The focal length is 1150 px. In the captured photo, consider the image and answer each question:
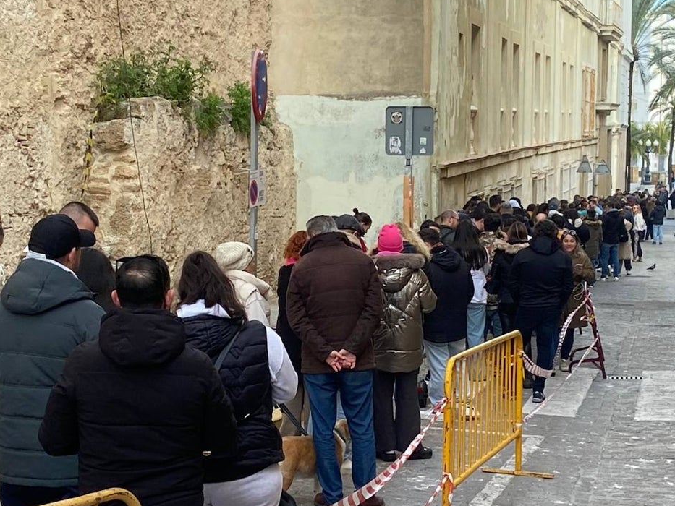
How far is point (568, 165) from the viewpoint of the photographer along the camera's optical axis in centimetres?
4129

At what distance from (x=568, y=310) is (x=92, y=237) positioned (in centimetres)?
778

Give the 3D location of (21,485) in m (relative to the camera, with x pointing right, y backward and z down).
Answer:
(-1.33, -4.88, 0.98)

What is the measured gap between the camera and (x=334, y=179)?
19796 mm

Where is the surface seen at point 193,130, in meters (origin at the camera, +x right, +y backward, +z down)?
(-1.83, -14.74, -1.56)

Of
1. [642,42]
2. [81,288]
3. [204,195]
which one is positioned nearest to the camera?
[81,288]

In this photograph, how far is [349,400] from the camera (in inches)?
276

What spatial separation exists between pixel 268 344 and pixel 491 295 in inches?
298

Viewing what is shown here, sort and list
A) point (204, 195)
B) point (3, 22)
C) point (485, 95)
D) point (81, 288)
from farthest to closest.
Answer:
point (485, 95), point (204, 195), point (3, 22), point (81, 288)

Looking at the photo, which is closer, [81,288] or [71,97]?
[81,288]

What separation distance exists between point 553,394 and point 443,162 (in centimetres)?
900

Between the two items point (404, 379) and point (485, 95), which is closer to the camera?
point (404, 379)

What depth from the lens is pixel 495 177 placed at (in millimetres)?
26939

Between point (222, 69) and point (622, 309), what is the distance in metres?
8.84

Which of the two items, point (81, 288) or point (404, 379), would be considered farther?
point (404, 379)

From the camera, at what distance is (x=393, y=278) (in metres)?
8.29

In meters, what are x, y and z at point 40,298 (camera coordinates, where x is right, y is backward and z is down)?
(-1.25, -4.87, 0.19)

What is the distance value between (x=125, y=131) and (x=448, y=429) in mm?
7757

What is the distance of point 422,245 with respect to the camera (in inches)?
363

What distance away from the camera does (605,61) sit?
53.0 m

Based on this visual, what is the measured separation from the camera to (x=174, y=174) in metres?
14.2

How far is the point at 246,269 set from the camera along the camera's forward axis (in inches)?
246

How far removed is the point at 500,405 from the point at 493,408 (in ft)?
0.57
